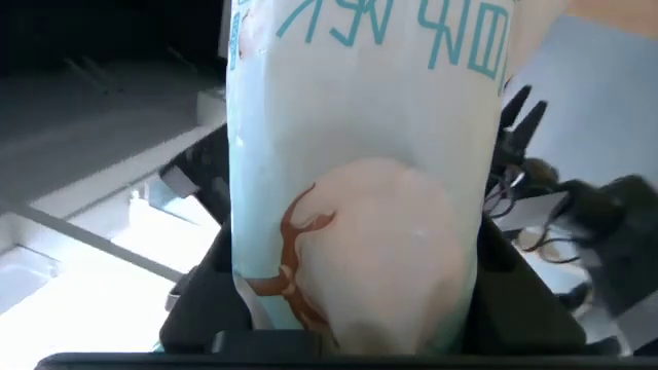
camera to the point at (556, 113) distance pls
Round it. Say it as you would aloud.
Two hundred thirty-two centimetres
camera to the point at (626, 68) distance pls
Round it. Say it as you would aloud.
One hundred eighty-two centimetres
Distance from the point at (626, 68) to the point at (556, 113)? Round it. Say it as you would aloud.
Fifty-two centimetres
